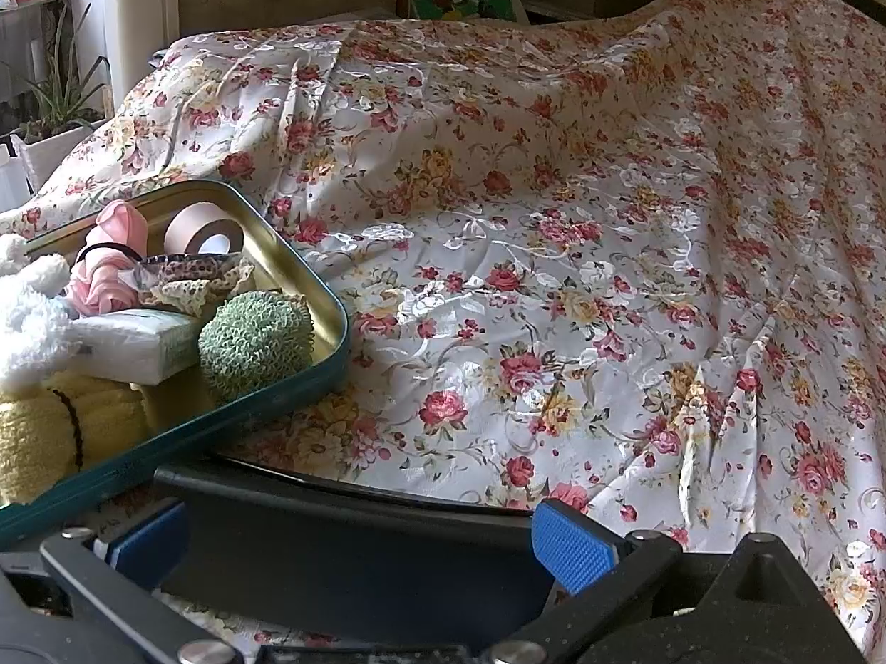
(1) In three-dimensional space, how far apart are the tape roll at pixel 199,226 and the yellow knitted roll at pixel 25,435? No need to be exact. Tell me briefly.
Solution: Approximately 169 mm.
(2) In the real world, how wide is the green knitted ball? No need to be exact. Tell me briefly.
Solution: Close to 59 mm.
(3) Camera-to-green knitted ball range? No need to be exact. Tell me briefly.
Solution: Estimated at 250 mm.
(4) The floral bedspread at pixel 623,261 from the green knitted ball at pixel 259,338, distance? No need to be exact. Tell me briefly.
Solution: They're about 271 mm apart.
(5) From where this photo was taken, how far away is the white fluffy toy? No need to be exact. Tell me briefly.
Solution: Close to 201 mm.
